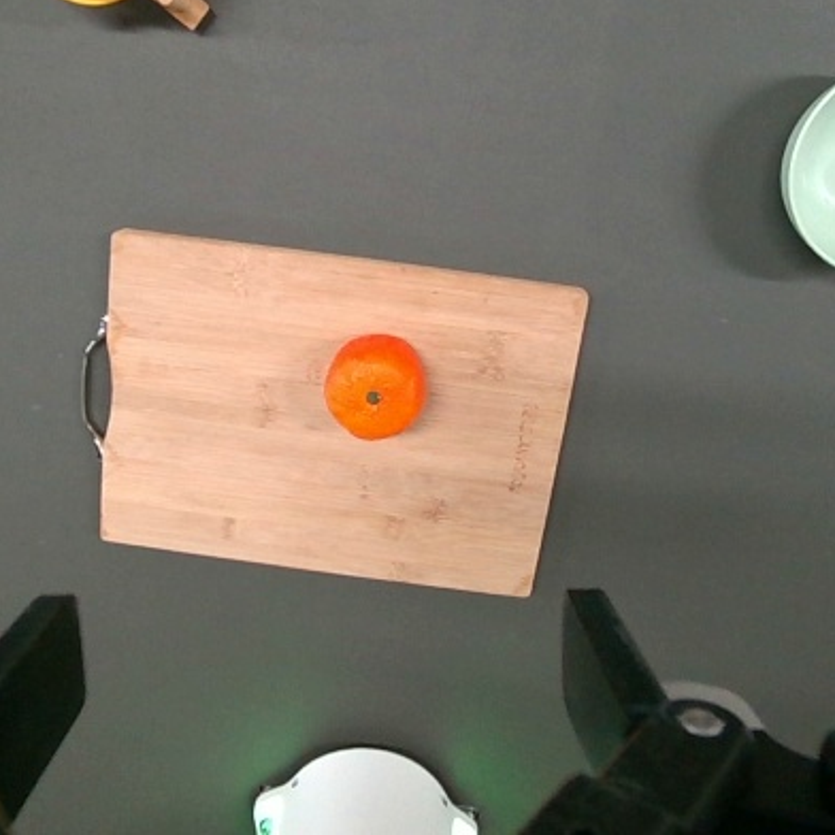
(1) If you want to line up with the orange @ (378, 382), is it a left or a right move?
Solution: Right.
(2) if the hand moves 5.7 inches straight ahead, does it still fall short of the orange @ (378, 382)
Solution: Yep.
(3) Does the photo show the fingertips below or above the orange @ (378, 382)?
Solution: Below.
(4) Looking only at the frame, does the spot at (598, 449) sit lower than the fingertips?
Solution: Nope.
